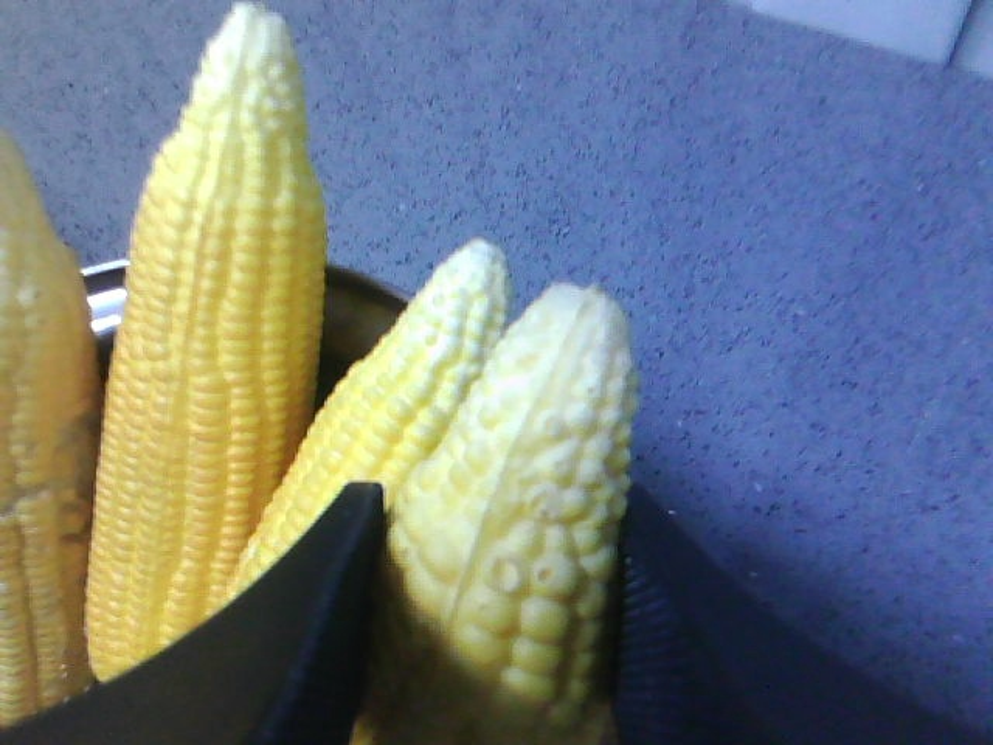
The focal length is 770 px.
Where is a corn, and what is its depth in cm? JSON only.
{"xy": [219, 337], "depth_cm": 17.2}
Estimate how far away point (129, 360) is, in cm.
17.5
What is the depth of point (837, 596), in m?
0.285
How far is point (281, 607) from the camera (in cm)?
8.1
